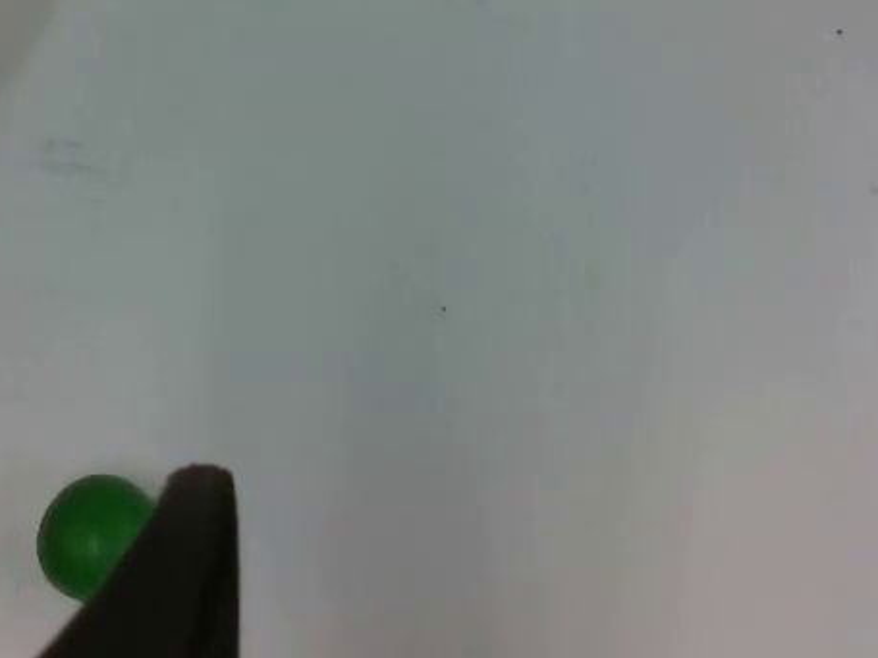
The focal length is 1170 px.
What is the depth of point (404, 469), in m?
0.470
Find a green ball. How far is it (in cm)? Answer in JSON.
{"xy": [93, 533], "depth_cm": 41.7}
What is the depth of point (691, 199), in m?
0.543
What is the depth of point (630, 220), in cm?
53.6
